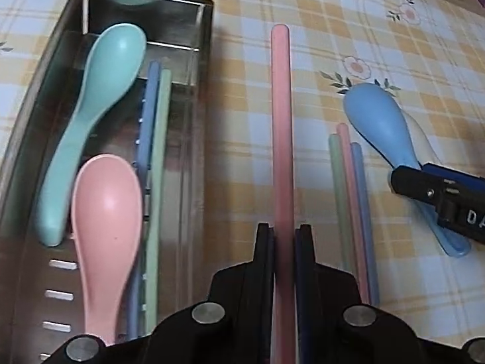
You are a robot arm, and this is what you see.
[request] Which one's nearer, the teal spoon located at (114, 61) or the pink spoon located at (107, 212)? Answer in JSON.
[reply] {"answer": "pink spoon"}
